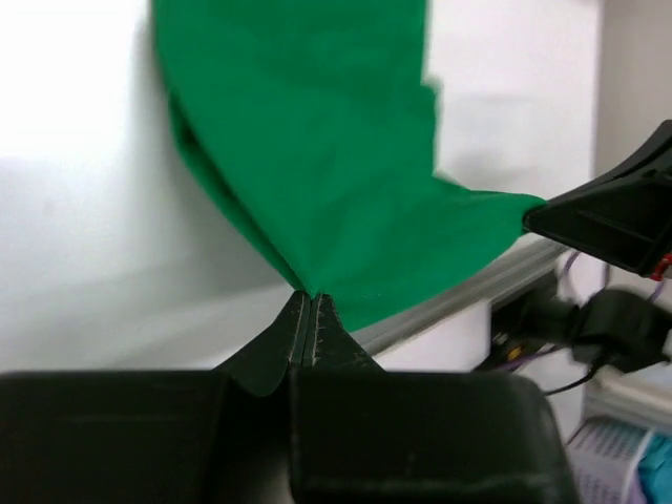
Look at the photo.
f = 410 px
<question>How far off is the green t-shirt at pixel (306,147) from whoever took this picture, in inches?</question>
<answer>11.1 inches</answer>
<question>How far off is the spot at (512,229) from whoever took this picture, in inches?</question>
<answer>11.7 inches</answer>
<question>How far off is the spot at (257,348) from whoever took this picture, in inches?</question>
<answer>3.6 inches</answer>
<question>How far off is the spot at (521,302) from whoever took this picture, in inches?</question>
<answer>20.6 inches</answer>
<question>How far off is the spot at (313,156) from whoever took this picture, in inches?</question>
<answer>11.3 inches</answer>
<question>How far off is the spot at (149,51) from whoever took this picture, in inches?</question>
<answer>8.7 inches</answer>
